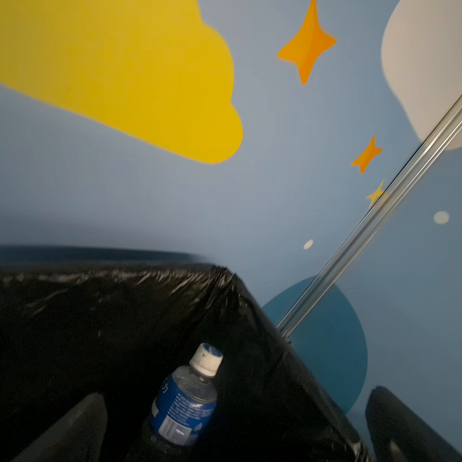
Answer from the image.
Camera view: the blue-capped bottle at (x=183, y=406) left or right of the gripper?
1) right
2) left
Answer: 2) left
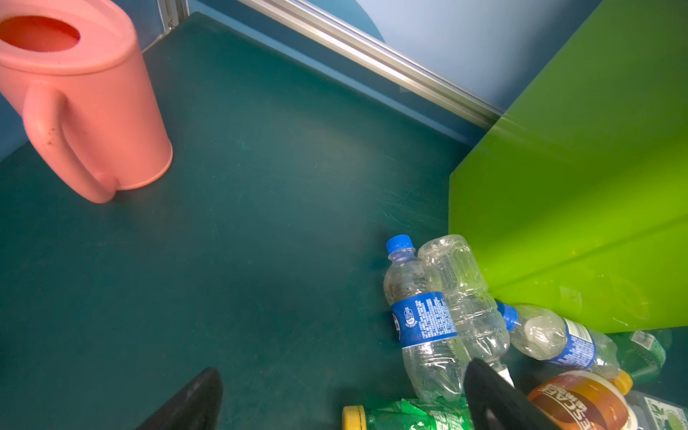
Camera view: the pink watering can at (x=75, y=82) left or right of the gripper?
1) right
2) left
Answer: 2) left
